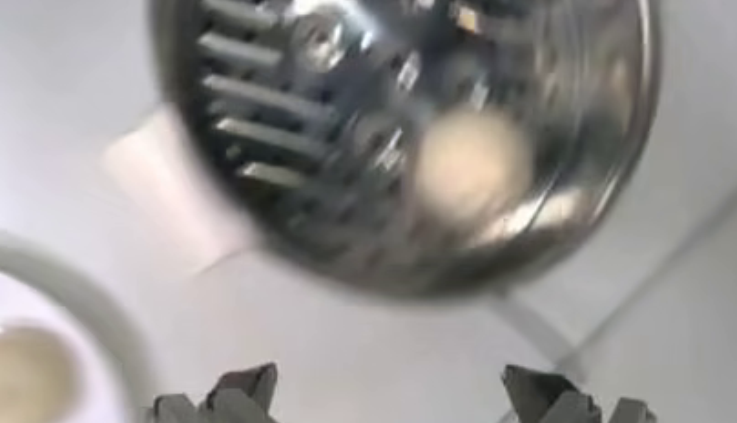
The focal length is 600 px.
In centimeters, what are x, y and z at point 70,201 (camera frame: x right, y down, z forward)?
(-23.6, -0.8, 47.0)

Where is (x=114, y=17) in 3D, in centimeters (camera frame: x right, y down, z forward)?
(-20.5, -15.6, 48.3)

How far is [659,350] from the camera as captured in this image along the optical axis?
2.006ft

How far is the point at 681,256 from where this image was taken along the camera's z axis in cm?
62.0

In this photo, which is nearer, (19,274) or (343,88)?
(343,88)

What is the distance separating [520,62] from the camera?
410mm

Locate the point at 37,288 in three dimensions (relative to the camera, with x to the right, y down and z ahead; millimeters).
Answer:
(-256, 60, 455)

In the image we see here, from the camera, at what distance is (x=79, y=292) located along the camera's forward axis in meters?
0.469

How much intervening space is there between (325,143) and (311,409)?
0.252 m

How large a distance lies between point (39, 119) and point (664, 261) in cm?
59.6

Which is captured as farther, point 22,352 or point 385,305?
point 385,305

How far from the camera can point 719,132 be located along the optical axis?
64.0cm

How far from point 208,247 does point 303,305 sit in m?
0.095

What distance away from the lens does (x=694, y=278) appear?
0.625 metres

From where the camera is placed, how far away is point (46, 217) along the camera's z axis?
0.465 meters

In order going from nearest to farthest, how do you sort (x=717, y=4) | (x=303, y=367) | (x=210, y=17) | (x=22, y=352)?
(x=210, y=17)
(x=22, y=352)
(x=303, y=367)
(x=717, y=4)

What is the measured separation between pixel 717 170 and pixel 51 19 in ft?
2.136

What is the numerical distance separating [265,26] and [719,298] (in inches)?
21.63

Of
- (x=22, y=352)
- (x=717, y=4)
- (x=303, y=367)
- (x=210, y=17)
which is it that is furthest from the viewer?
(x=717, y=4)

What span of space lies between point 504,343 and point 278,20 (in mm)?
362

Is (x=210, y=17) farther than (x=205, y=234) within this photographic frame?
No

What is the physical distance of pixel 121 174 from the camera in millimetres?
481

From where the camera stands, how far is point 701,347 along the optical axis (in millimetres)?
626
